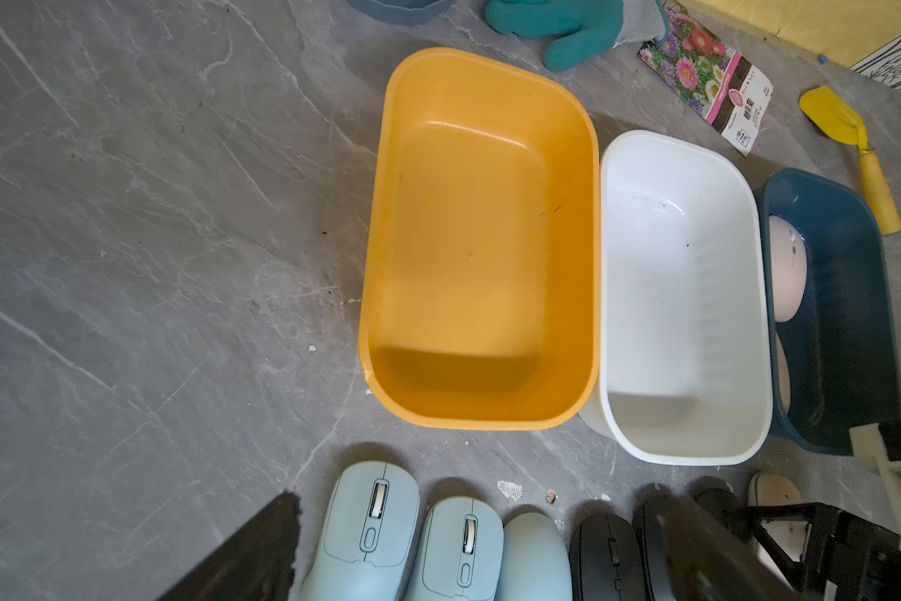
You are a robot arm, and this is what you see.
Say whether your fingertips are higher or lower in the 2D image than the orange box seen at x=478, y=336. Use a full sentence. In the 2D image, the fingertips appear lower than the orange box seen at x=478, y=336.
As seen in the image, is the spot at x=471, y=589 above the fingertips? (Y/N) N.
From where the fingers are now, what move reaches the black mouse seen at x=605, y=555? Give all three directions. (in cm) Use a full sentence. Head 9.7 cm to the right, 19.7 cm down and 10.9 cm forward.
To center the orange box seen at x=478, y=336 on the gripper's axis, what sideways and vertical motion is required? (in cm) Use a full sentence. The gripper should go 0.2 cm to the right and 7.1 cm down.
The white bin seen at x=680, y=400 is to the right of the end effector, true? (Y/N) Y.
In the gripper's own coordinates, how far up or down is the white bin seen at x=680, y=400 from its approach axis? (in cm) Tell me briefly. It's 14.6 cm down.
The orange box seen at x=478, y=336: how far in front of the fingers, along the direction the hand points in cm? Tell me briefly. Approx. 19.8 cm.
